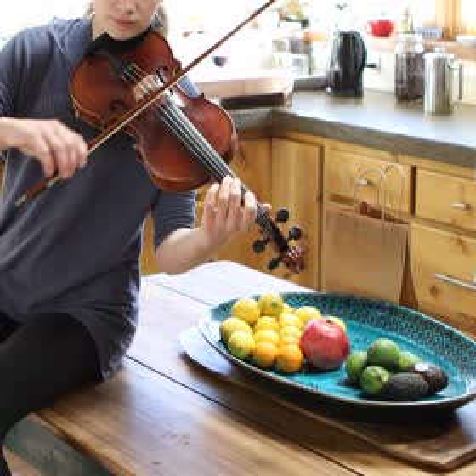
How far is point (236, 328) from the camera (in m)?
2.148
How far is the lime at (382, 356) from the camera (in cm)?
200.2
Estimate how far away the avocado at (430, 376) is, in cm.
195.5
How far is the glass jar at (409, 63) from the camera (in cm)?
432.8
